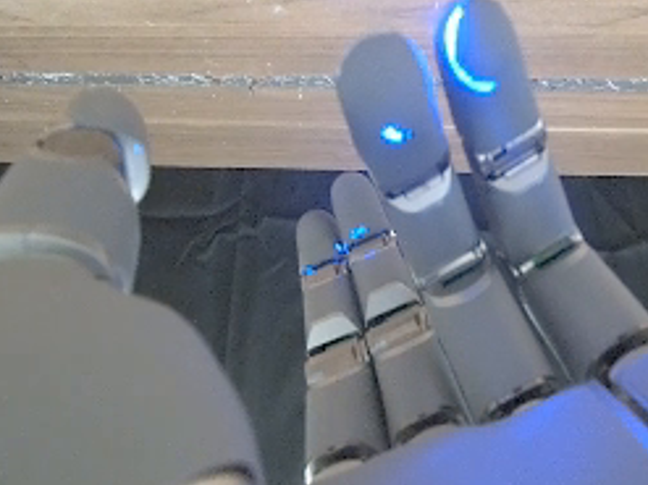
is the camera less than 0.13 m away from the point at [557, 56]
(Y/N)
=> N
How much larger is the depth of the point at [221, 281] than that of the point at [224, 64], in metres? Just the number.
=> 0.290
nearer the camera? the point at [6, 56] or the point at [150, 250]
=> point at [6, 56]
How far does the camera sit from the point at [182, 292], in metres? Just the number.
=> 0.658
